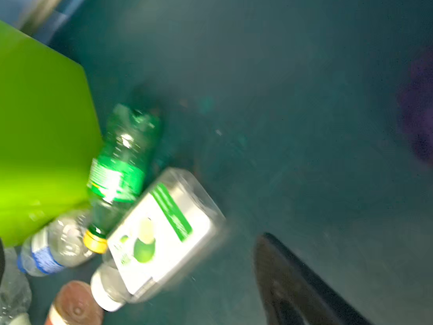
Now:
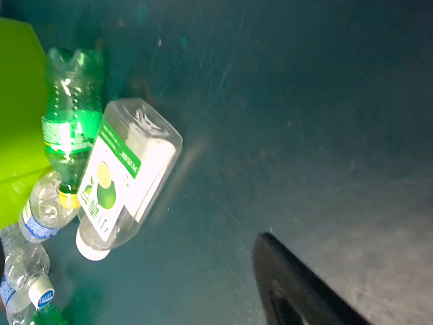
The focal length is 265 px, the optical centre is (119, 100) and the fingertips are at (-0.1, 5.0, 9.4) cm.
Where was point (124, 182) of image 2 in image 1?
[169, 243]
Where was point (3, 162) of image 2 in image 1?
[47, 190]
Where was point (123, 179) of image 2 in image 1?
[168, 240]
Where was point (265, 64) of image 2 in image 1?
[312, 183]
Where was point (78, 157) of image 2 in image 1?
[119, 206]
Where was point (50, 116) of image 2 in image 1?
[106, 161]
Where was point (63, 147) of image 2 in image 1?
[108, 192]
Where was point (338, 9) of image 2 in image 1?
[378, 164]
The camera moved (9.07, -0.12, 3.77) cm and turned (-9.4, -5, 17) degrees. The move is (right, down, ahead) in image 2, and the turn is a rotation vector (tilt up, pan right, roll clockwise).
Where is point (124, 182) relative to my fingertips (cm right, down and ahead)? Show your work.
Same point in image 1: (169, 243)
Lens distortion: small
Corrected for the turn = (169, 243) rotated by (9.4, 5, -17) degrees = (221, 172)
Parallax in x = 221 - 124 = 97 px
Pixels from centre = 221 - 119 = 102 px
Depth = (focal length * move right - pixels from centre * move ahead) / parallax = (265 * 9.07 - 102 * 3.77) / 97 = (2403.55 - 384.54) / 97 = 2019.01 / 97 = 20.8 cm
Right of the camera ≈ 0.4 cm
Down from the camera ≈ 6.0 cm
From the fingertips = (right, down, depth) - fingertips = (0.4, 6.0, 20.8) - (-0.1, 5.0, 9.4) = (0.5, 1.0, 11.4) cm
Between the fingers? no
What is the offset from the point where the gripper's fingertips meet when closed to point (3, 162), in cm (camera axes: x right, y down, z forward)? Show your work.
Same point in image 1: (47, 190)
Lens distortion: small
Corrected for the turn = (47, 190) rotated by (9.4, 5, -17) degrees = (95, 156)
Parallax in x = 95 - 3 = 92 px
Pixels from centre = 95 - 119 = -24 px
Depth = (focal length * move right - pixels from centre * move ahead) / parallax = (265 * 9.07 - (-24) * 3.77) / 92 = (2403.55 - (-90.48)) / 92 = 2494.03 / 92 = 27.1 cm
Right of the camera ≈ -11.9 cm
Down from the camera ≈ 6.0 cm
From the fingertips = (right, down, depth) - fingertips = (-11.9, 6.0, 27.1) - (-0.1, 5.0, 9.4) = (-11.8, 1.0, 17.7) cm
Between the fingers? no
